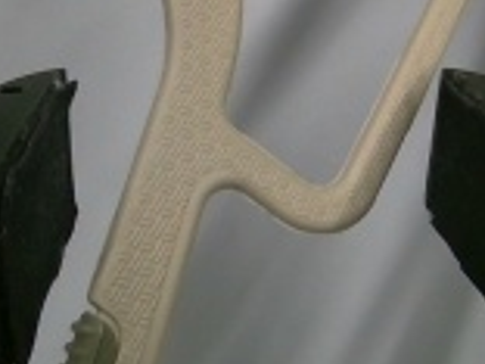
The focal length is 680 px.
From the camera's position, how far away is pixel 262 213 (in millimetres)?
160

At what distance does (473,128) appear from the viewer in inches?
3.70

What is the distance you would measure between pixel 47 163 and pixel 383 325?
0.310 feet

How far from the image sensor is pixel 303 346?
15.2cm

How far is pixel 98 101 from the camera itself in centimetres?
16.2

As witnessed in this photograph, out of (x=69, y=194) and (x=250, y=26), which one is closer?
(x=69, y=194)

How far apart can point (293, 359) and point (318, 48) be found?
7.9cm

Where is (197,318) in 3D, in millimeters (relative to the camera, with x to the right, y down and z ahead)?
(-10, 30, 150)

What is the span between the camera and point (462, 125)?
9.7cm

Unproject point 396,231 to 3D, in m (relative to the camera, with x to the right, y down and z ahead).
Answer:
(0.037, 0.012, 0.165)

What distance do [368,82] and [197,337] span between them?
0.078 meters

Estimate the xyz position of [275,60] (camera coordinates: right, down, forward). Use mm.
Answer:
(8, -32, 174)

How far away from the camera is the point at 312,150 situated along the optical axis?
0.167 m

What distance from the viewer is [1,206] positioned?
0.075 meters

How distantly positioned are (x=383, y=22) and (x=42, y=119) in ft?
0.390

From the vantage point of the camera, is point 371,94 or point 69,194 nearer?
point 69,194

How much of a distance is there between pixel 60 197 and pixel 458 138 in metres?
0.059

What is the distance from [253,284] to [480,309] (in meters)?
0.054

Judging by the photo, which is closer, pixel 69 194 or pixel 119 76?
pixel 69 194

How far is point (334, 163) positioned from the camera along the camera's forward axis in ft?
0.548

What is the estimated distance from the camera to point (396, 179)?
0.169 meters
